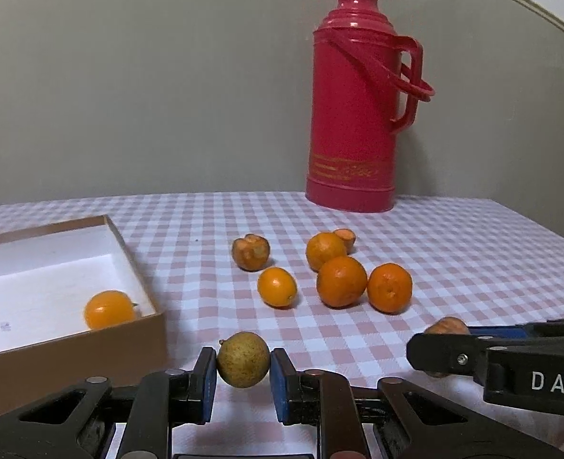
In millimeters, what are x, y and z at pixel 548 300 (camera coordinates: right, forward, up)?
(302, 311, -67)

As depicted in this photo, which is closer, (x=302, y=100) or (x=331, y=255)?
(x=331, y=255)

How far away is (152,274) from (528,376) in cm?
30.8

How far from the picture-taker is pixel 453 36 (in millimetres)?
622

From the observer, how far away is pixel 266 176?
65.6cm

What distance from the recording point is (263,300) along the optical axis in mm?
277

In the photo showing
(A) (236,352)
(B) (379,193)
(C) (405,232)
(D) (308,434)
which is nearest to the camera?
(A) (236,352)

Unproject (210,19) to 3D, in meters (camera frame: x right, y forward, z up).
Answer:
(-0.114, 0.547, 0.378)

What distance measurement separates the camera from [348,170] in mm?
535

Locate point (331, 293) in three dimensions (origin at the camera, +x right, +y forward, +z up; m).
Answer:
(0.039, 0.272, -0.049)

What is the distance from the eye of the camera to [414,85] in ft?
1.57

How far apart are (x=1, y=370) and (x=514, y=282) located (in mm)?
467

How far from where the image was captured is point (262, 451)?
148 mm

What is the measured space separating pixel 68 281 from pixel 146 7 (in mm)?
508

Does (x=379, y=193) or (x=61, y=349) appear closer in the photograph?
(x=61, y=349)

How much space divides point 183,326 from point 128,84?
497 millimetres

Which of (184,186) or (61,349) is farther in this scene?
(184,186)

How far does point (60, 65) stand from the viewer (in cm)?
51.6

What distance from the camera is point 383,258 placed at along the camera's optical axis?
1.268ft

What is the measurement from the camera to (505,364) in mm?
98

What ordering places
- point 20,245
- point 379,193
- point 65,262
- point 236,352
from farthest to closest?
point 379,193 > point 65,262 > point 20,245 > point 236,352

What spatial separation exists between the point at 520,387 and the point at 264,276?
0.690 ft

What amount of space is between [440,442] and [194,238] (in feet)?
1.24
